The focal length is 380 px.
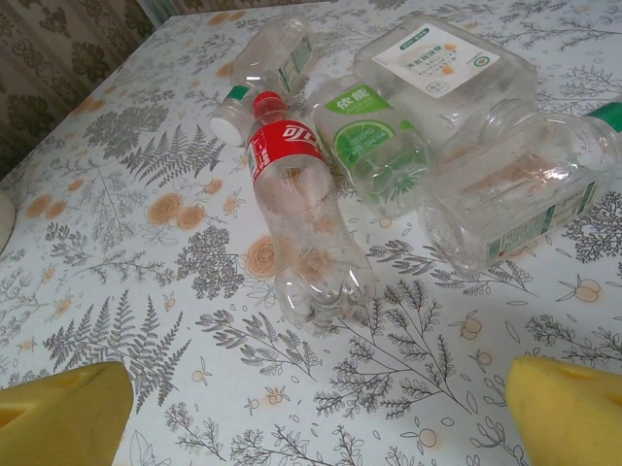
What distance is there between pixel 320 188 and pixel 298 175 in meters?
0.019

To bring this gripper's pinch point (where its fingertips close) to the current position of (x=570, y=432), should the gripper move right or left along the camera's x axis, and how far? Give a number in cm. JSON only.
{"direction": "right", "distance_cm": 4.8}

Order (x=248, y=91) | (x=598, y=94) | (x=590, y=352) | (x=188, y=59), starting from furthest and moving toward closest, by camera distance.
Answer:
(x=188, y=59), (x=248, y=91), (x=598, y=94), (x=590, y=352)

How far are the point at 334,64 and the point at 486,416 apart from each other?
38.3 cm

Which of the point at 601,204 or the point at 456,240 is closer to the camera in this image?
the point at 456,240

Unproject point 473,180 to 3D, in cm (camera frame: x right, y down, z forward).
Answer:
(9.6, -3.1, 22.6)

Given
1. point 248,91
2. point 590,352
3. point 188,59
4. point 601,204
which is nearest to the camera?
point 590,352

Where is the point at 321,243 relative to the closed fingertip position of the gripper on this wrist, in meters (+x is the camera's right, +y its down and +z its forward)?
(0.003, -0.029, 0.137)

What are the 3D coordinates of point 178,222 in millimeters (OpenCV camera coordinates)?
(-133, -10, 371)

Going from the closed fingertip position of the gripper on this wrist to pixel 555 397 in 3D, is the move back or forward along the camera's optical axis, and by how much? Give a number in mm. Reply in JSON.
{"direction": "back", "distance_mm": 17}

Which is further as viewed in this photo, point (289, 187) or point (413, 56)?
point (413, 56)

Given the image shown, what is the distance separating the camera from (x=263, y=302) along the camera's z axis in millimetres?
287

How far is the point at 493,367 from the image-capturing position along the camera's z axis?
0.698 ft

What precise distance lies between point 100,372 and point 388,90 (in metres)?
0.286

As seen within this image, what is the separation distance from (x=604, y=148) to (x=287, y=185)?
19.6cm

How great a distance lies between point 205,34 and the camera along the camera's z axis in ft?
2.008

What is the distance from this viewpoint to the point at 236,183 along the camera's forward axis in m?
0.375

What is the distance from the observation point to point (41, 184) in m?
0.508

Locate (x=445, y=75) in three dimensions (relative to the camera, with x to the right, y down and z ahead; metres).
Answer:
(0.101, -0.120, 0.288)

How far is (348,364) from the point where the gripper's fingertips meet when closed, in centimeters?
15.6

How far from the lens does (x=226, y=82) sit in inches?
19.62

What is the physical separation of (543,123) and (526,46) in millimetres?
174

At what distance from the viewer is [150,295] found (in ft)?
1.080

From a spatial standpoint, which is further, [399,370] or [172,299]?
[172,299]

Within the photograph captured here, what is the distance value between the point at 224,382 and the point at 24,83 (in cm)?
63.4

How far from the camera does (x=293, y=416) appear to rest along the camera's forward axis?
233mm

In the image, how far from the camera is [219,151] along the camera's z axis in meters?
0.415
